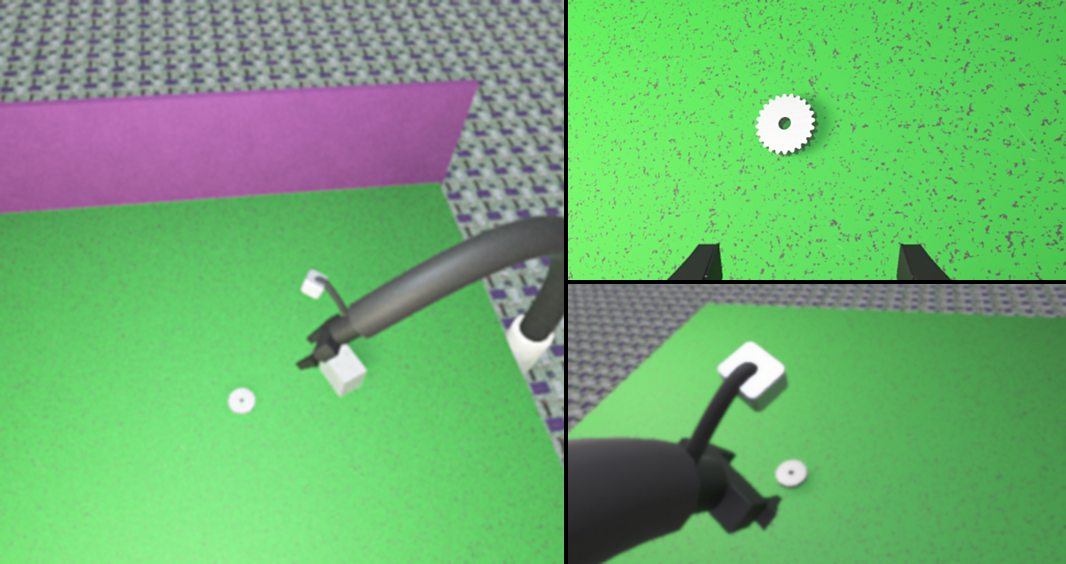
Operator: Could you tell me how far apart the gear at (796, 129) and pixel (969, 65) really are (meters)?
Robot: 0.153 m.
Operator: How far from the camera would you say the gear at (796, 129) is (meters)?
Robot: 0.322 m.
Operator: How far is it from pixel (871, 145) over to pixel (725, 254) (meters)?
Robot: 0.158 m.
